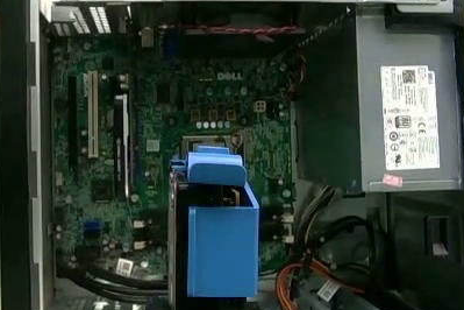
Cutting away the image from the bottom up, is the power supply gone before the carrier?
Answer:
no
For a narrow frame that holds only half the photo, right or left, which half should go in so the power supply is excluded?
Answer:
left
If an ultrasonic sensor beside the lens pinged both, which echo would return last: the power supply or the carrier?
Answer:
the power supply
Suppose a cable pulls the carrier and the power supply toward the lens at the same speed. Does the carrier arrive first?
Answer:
yes
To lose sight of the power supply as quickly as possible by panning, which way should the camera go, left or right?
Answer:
left
